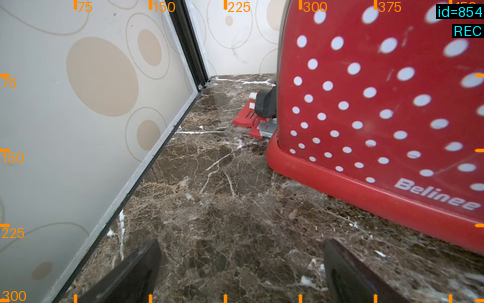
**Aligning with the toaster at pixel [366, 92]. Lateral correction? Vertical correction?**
7.8 cm to the right and 7.1 cm up.

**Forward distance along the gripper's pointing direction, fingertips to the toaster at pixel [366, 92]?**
~4.6 cm.

